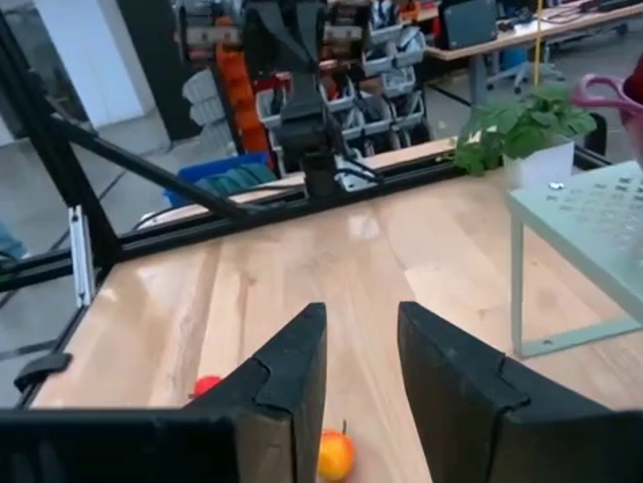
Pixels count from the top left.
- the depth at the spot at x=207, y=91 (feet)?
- about 8.4 feet
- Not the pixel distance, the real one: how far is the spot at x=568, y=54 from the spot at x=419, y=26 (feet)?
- about 8.8 feet
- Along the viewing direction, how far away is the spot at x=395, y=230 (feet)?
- about 1.9 feet
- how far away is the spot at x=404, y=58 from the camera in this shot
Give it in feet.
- about 6.8 feet
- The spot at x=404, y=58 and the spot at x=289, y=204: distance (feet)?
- about 5.5 feet
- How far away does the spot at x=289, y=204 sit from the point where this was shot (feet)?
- about 2.3 feet
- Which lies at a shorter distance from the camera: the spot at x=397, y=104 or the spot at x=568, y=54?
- the spot at x=397, y=104
